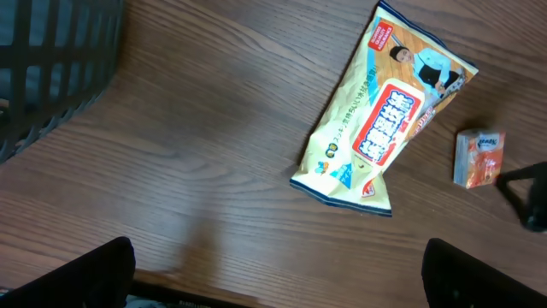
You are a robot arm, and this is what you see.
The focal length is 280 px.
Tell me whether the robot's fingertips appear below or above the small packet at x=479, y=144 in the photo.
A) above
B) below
B

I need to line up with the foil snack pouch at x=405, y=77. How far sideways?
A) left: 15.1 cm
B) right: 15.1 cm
B

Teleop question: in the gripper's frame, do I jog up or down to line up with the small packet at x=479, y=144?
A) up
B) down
B

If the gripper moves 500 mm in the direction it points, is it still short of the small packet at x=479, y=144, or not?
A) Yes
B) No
B

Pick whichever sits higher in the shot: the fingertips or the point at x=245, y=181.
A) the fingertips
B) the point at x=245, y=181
B

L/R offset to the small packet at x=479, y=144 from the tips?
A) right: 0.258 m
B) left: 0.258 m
A

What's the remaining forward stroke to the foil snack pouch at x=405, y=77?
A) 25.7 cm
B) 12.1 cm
A

